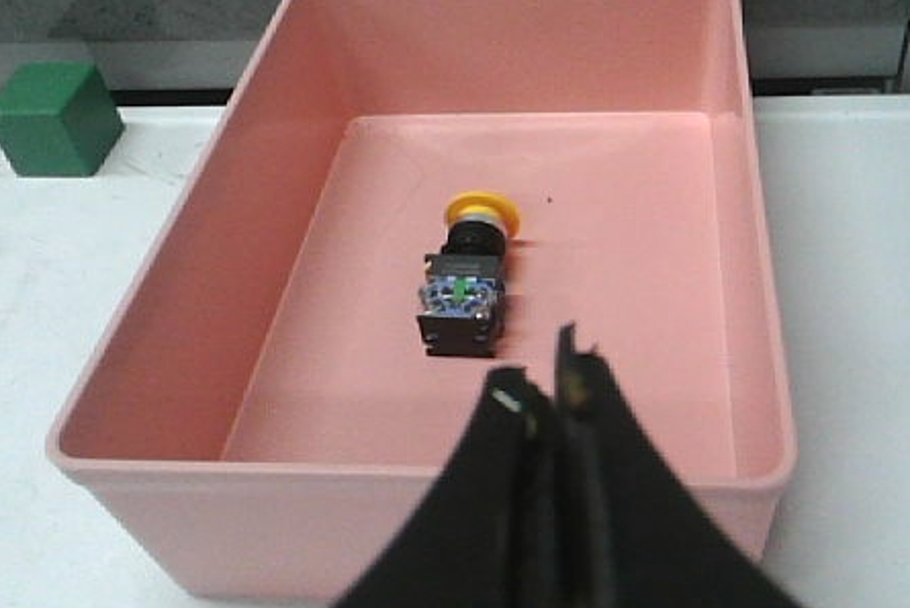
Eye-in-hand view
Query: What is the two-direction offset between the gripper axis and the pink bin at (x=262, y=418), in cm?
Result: Aligning the claw with the pink bin at (x=262, y=418) in the gripper's frame takes 12.5 cm left and 19.3 cm down.
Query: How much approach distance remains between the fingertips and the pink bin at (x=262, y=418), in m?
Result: 0.284 m along the approach axis.
